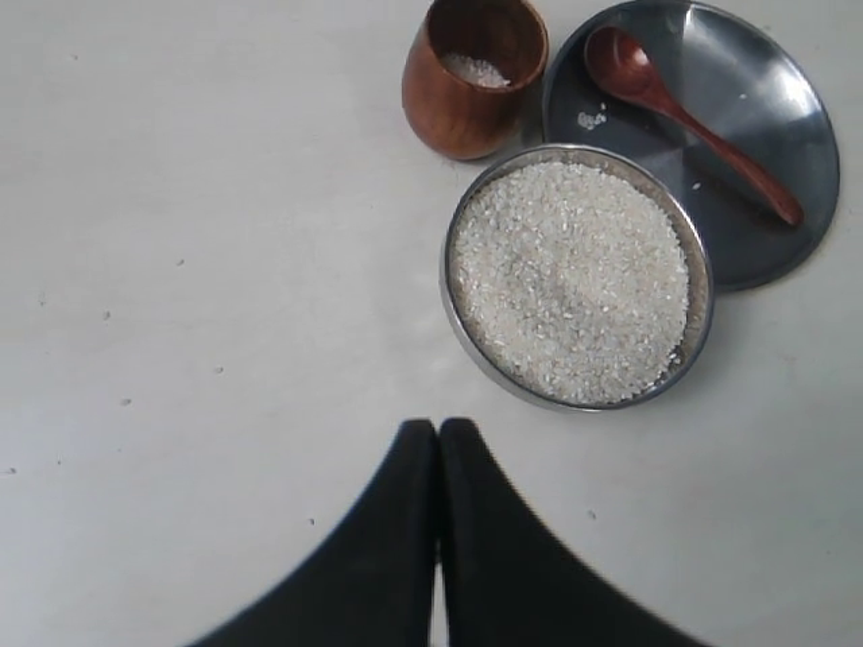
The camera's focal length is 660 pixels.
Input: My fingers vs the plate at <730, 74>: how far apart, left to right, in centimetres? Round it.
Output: 20 centimetres right.
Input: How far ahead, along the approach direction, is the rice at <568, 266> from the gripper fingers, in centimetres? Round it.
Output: 22 centimetres.
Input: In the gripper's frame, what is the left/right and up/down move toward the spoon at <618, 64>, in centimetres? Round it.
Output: 12 centimetres right and 6 centimetres up.
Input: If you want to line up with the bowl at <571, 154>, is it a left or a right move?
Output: Right.
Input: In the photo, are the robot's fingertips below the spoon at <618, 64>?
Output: Yes.
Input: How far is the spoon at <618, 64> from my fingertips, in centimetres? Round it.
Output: 38 centimetres.
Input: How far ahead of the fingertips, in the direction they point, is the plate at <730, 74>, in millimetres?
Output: 376 millimetres.
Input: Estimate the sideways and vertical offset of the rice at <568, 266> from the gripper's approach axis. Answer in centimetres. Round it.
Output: 7 centimetres right and 3 centimetres down.
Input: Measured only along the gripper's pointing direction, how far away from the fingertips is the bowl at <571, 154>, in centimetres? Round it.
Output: 25 centimetres.
